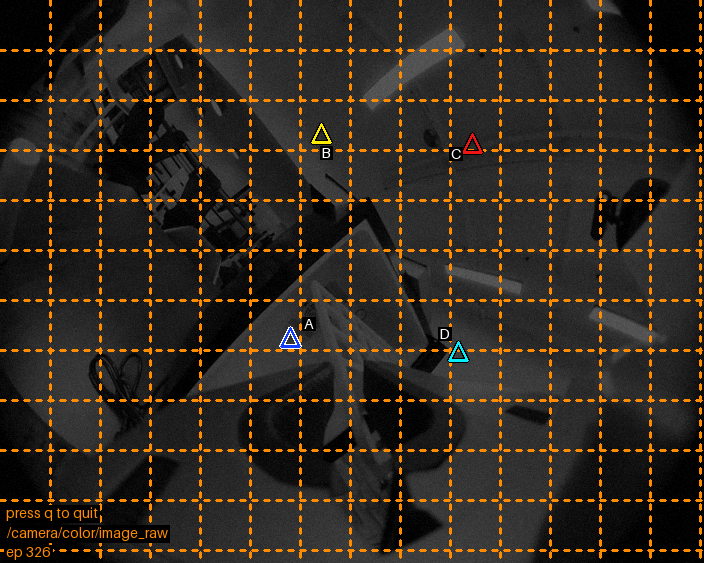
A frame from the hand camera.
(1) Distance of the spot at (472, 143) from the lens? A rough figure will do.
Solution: Approximately 5 ft
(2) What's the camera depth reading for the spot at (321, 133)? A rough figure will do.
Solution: Approximately 7 ft
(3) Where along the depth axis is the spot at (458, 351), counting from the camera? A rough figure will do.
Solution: Approximately 9 ft
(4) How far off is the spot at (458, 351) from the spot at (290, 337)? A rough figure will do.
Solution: Approximately 11 ft
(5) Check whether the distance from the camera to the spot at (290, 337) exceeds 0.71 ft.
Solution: Yes
